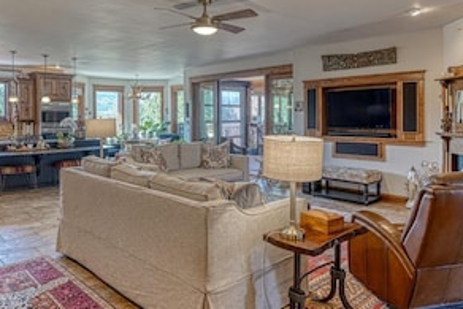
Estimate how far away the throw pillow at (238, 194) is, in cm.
283.0
